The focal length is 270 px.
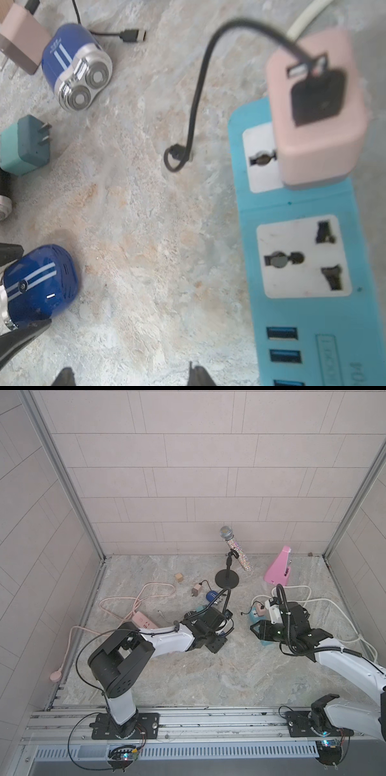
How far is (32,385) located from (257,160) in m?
0.25

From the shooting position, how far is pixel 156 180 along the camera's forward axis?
210 mm

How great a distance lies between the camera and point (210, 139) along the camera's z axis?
0.668 ft

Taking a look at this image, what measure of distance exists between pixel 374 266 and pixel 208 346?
0.321ft

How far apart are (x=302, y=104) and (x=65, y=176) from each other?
0.21 m

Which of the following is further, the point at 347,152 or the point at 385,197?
the point at 385,197

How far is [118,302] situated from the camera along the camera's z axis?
0.20 m

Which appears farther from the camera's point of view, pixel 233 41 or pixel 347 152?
pixel 233 41

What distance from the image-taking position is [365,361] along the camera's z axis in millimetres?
127

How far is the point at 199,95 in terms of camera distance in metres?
0.21

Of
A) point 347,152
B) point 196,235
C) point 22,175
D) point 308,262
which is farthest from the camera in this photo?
point 22,175

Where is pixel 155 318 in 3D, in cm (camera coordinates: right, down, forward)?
(-2.7, 8.3, 18.4)

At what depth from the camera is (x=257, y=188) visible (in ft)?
0.51

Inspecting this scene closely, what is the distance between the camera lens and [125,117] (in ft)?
0.76

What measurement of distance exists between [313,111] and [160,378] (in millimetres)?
167

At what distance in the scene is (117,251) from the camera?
206 millimetres

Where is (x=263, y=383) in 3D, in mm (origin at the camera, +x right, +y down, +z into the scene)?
(33, 86, 134)

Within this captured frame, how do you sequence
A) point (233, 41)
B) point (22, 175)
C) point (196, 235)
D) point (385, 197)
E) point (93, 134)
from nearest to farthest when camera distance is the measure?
point (385, 197) → point (196, 235) → point (233, 41) → point (93, 134) → point (22, 175)

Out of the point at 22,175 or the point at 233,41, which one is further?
the point at 22,175

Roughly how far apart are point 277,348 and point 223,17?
0.681 feet

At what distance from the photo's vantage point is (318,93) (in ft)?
0.33

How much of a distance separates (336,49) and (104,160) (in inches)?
6.87

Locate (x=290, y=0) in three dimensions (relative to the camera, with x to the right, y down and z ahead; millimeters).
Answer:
(59, -115, 209)
